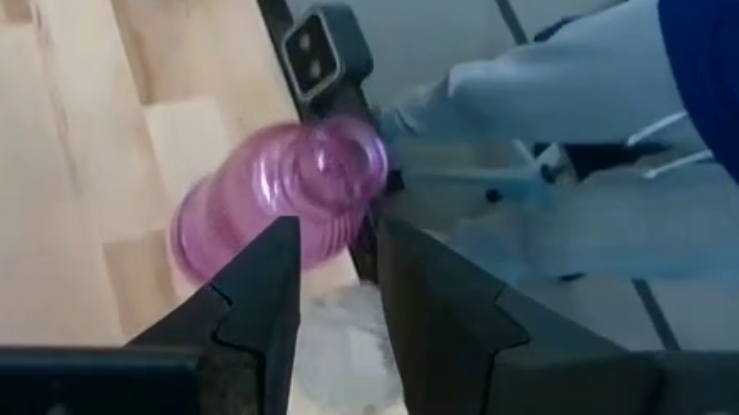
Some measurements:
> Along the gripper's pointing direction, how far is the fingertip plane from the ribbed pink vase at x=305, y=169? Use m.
0.087 metres.
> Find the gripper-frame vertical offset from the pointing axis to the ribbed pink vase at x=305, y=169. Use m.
Down by 0.020 metres.
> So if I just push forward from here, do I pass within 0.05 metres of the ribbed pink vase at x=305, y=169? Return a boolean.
True
